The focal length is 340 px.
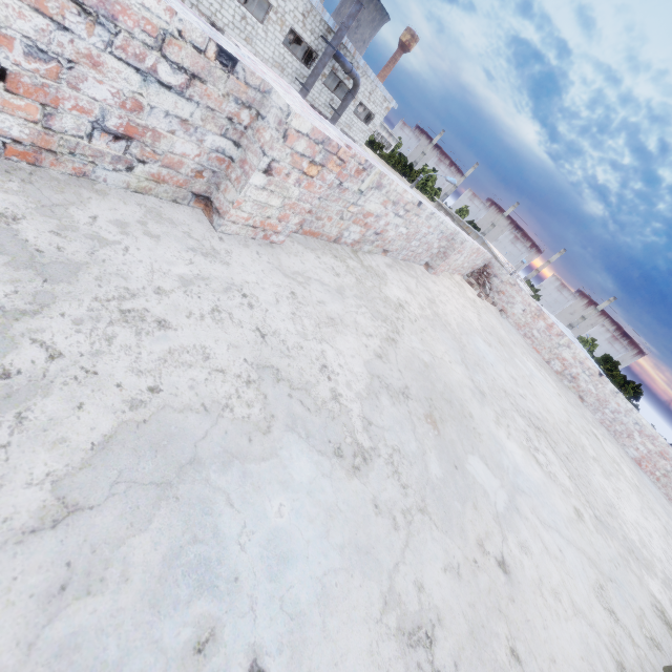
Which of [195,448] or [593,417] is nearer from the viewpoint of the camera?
[195,448]

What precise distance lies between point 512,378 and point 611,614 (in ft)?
10.0

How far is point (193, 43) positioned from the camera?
1.37m

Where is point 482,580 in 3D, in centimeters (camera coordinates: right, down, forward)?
(71, 118, 163)

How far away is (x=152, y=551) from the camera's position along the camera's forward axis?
0.85 metres

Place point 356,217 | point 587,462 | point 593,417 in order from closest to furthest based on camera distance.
point 356,217 → point 587,462 → point 593,417

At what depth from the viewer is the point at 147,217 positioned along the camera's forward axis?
1682 mm

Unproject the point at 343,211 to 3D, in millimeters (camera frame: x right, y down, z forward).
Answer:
(71, -1123, 3031)

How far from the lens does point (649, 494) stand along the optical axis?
21.6 feet

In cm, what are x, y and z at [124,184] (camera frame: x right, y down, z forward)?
(-106, -76, 168)

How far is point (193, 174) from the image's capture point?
1856 millimetres

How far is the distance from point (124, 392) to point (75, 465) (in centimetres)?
25

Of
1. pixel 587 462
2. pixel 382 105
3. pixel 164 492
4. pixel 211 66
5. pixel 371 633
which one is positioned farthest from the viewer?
pixel 382 105

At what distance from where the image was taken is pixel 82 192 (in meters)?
1.49

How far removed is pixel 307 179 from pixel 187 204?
74 cm

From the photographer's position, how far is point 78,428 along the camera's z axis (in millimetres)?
913

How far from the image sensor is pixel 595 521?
11.0ft

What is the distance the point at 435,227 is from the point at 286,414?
407cm

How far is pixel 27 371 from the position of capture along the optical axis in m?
0.92

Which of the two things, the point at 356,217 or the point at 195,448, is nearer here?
the point at 195,448

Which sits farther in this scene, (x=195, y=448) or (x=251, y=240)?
(x=251, y=240)

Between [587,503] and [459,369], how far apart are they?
195 centimetres

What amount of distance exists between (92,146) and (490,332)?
245 inches
